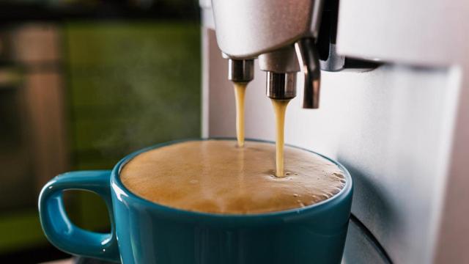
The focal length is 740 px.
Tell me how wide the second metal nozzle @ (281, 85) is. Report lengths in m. That'd be about 0.011 m.
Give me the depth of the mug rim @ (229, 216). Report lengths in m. The camera is 0.261 m from the mug rim @ (229, 216).
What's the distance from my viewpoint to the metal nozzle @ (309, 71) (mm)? About 257 mm from the camera.
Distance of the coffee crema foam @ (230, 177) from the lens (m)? Roughly 0.302 m.
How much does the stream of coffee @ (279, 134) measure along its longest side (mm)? I make the stream of coffee @ (279, 134) about 31 mm.
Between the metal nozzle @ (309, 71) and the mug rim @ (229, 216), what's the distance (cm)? Roughly 5.8 cm.
